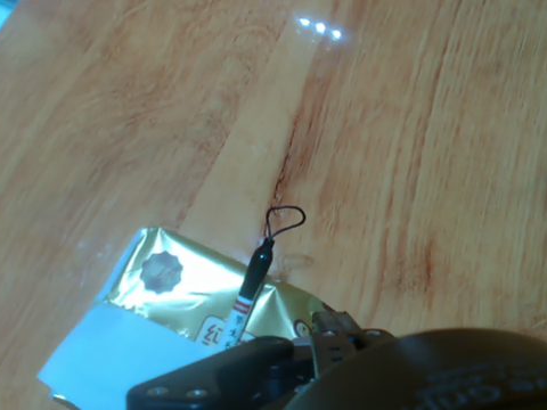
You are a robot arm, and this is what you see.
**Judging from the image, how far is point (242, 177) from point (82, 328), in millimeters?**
Around 125 mm.

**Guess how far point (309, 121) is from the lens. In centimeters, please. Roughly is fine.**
Around 32 cm.

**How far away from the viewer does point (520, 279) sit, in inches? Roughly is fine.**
Around 12 in.

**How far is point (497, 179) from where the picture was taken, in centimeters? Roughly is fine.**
Around 31 cm.

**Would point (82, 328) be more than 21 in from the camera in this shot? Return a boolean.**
False

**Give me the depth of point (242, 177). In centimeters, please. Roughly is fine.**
Around 30 cm.

